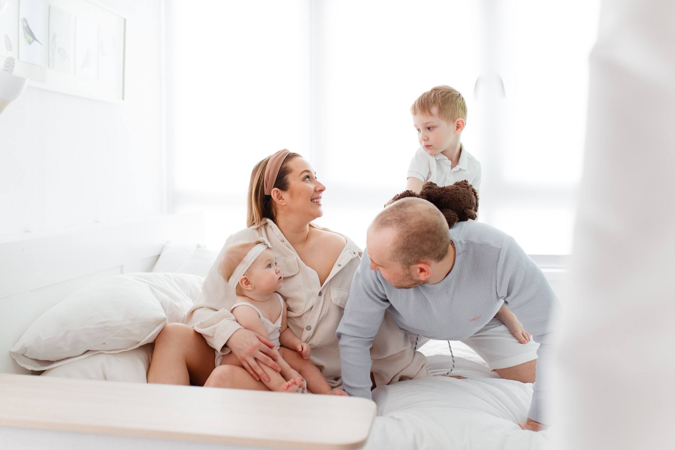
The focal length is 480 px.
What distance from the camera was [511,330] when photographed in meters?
1.60

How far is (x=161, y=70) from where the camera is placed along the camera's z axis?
3.04 metres

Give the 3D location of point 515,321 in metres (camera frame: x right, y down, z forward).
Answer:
(0.59, 0.32, 1.60)

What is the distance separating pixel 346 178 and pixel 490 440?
212cm

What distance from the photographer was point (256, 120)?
312cm

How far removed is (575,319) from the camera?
0.23 m

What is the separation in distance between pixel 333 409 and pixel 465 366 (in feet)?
3.19

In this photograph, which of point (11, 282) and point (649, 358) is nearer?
point (649, 358)

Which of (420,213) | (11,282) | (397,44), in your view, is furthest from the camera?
(397,44)

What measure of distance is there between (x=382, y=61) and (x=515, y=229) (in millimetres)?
1292

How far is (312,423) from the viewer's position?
2.57 feet

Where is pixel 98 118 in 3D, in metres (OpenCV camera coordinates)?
(-1.12, -0.50, 2.27)

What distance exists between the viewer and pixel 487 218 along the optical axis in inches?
112

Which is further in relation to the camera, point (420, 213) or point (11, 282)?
point (11, 282)

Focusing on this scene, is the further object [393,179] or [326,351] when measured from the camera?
[393,179]

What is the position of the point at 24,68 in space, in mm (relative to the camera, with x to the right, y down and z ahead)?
(-1160, -579, 1797)

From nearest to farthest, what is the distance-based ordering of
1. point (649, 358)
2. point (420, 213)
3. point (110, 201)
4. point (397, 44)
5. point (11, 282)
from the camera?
1. point (649, 358)
2. point (420, 213)
3. point (11, 282)
4. point (110, 201)
5. point (397, 44)

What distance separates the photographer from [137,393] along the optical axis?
91cm

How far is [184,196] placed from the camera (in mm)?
3172

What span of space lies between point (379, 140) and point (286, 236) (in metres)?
1.52

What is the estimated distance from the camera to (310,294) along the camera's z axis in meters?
1.54

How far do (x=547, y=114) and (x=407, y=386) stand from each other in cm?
201

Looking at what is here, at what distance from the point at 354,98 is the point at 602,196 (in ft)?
9.56
